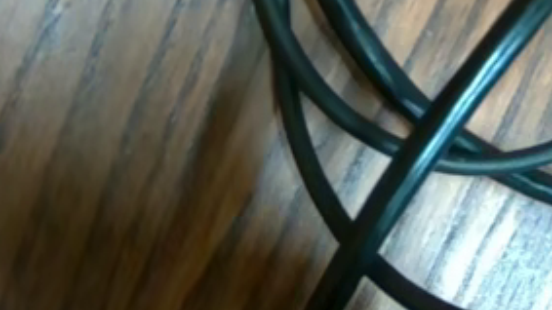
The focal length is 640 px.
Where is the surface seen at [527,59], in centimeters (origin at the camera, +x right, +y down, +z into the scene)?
(4.6, -1.7, 11.0)

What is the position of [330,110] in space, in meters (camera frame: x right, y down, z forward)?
(0.009, -0.007, 0.101)

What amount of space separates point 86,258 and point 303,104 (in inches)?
1.59

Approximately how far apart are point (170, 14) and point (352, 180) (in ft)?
0.129

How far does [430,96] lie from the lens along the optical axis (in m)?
0.107

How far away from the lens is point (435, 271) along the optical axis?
112 mm

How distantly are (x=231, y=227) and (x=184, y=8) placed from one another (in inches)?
1.37

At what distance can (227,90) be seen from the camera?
0.101m

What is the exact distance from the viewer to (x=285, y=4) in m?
0.099

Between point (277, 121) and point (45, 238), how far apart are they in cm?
3.8

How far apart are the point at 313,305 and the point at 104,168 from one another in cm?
3.8

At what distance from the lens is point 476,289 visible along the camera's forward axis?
0.114 m

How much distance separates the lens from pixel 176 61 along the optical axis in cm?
9.9

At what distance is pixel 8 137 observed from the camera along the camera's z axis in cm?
9.6

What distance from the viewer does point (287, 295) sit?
0.107 m

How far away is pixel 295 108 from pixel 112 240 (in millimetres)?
34

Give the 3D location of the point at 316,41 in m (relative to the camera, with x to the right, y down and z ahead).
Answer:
(0.007, -0.018, 0.103)

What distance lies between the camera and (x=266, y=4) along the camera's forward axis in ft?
0.319
